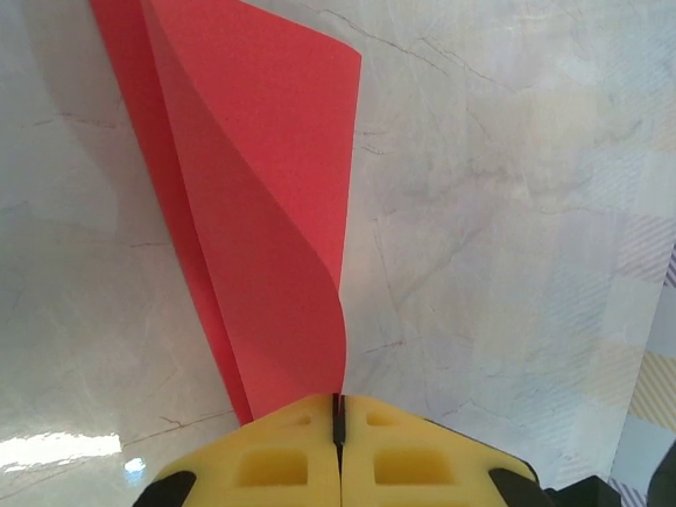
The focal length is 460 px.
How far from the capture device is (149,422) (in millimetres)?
123

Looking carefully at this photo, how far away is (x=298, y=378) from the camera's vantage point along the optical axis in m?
0.154

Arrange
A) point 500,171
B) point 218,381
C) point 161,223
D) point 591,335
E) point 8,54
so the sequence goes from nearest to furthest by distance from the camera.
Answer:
point 8,54 → point 161,223 → point 218,381 → point 500,171 → point 591,335

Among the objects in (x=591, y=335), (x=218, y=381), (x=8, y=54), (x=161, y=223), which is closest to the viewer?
(x=8, y=54)

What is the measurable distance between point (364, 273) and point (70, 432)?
0.102 metres

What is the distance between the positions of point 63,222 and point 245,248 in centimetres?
4.5

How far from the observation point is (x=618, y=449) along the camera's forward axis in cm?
58.6

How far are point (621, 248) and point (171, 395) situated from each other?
38.9 centimetres

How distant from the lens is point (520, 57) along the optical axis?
21.2 cm

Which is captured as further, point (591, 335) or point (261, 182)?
point (591, 335)

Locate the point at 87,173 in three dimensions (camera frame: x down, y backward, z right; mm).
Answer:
(-18, -100, -55)

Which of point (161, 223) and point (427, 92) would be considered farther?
point (427, 92)

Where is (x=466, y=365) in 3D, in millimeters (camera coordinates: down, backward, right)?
(58, -238, 67)

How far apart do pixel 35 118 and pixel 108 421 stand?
2.91 inches

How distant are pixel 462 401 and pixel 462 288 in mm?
67

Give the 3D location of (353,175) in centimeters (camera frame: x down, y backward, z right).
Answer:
(-2.6, -15.5, 0.5)

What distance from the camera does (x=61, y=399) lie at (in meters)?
0.106

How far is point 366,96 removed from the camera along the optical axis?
5.96 inches

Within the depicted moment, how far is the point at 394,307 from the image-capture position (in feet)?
0.610

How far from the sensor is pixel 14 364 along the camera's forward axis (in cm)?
9.8

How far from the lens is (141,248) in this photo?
0.112 meters

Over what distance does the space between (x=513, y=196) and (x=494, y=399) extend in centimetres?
12.2
